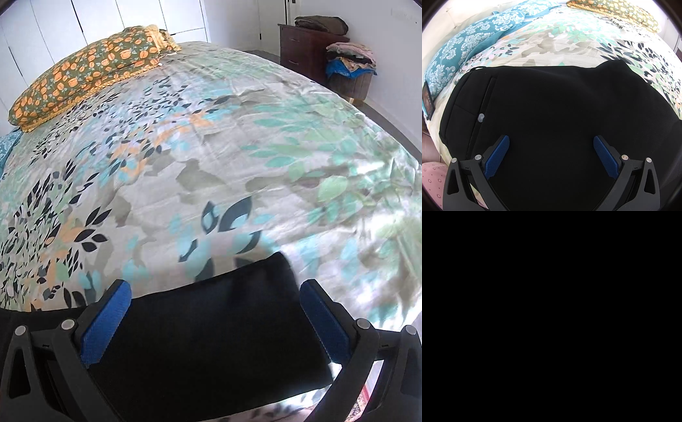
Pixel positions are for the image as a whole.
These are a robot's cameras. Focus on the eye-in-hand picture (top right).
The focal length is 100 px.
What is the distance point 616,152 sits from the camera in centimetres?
6.7

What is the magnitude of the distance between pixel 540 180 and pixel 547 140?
4.5cm

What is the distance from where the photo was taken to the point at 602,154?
7.8cm

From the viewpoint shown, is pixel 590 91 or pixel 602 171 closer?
pixel 602 171

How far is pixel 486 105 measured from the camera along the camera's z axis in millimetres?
105

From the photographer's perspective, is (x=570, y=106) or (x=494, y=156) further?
(x=570, y=106)

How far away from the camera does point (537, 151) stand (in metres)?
0.093

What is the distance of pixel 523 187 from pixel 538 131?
0.213 ft

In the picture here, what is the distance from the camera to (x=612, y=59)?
187 mm

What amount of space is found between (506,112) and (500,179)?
3.15 inches

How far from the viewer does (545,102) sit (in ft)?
0.350

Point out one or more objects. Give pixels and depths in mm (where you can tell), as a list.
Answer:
- teal patterned pillow [469,43]
- floral bedspread [568,43]: 230 mm
- small grey button [481,117]: 101 mm

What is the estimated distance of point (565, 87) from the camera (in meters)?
0.111

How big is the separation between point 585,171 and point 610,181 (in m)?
0.039

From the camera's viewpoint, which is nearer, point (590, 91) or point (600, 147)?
point (600, 147)

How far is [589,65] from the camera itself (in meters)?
0.175

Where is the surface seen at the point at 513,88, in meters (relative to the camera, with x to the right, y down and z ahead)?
(-0.043, -0.021, 0.109)

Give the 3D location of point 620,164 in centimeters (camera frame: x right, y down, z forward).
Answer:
(5.4, 4.4, 5.4)
